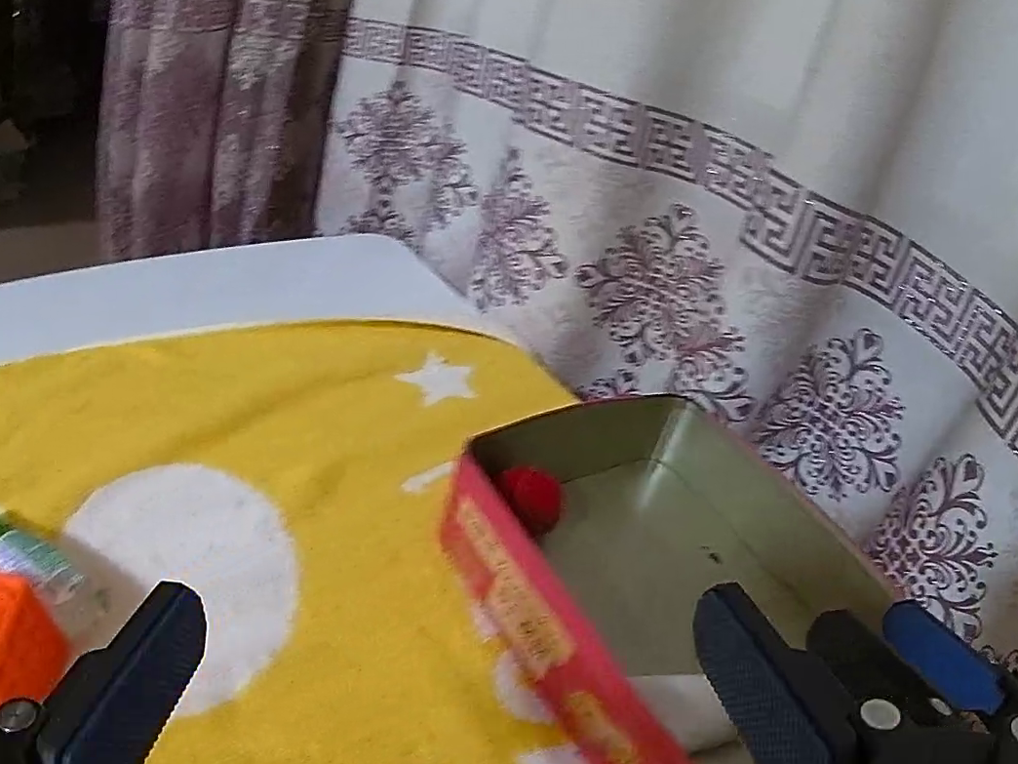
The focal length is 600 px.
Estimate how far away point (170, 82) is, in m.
0.551
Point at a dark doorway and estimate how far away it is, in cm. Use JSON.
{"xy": [31, 20], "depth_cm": 229.9}
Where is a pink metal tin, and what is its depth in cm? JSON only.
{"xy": [558, 664], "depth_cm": 23.0}
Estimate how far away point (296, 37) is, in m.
0.564
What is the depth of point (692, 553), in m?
0.327
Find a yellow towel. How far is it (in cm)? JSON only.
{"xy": [294, 752], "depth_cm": 20.6}
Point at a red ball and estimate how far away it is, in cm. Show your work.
Location: (533, 494)
Opposite edges: (513, 466), (556, 524)
Apparent size = √((556 − 513)² + (524 − 466)²) = 72 px
True size ≈ 3.7 cm
Depth = focal length × true size ÷ apparent size = 600 × 3.7 ÷ 72 = 30.8 cm
